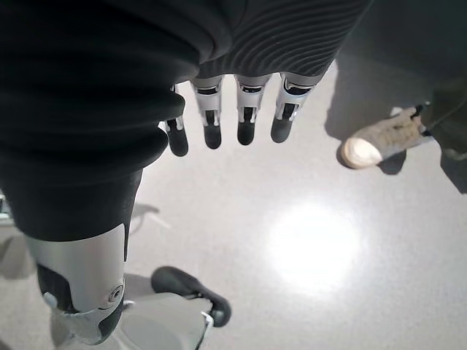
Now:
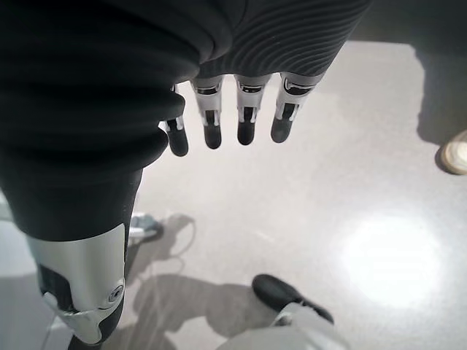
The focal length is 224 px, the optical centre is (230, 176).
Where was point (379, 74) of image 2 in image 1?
hidden
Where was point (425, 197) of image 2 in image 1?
[324, 188]
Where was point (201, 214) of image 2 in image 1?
hidden
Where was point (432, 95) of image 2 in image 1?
[340, 94]
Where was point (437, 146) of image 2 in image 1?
[339, 141]
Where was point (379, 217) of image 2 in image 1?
[284, 206]
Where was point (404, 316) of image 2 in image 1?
[297, 302]
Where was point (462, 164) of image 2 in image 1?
[357, 159]
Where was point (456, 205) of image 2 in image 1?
[349, 197]
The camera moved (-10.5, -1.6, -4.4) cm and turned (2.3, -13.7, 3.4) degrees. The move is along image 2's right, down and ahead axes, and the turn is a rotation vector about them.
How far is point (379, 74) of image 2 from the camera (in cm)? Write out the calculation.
Same point in image 1: hidden, so can't triangulate
Estimated depth ≈ 70.0 cm
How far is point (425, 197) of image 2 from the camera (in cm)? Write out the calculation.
Same point in image 1: (324, 188)
Lens distortion: small
Without the rotation = (324, 188) rotated by (-2.3, 13.7, -3.4) degrees = (397, 191)
Parallax in x = 397 − 425 = -28 px
Pixels from centre = 397 − 230 = 167 px
Depth = (focal length × move right − pixels from centre × move ahead) ÷ parallax = (224 × (-10.5) − 167 × (-4.4)) ÷ (-28) = (-2352 − (-734.8)) ÷ (-28) = -1617.2 ÷ (-28) = 57.8 cm
